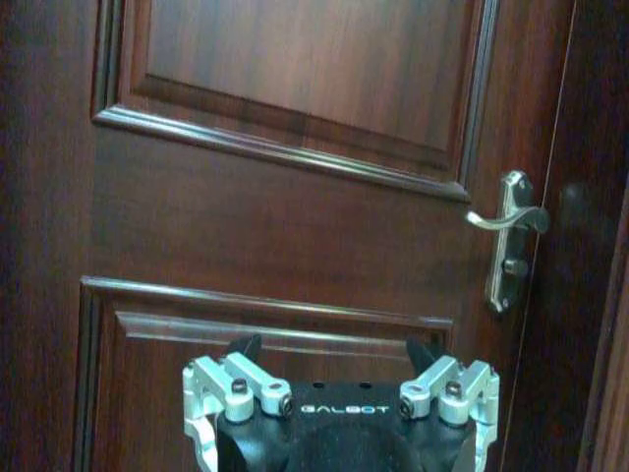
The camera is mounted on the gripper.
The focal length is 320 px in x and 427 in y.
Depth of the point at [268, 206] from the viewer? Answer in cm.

37.5

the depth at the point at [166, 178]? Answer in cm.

34.3

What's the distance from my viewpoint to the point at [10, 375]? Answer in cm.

33.0

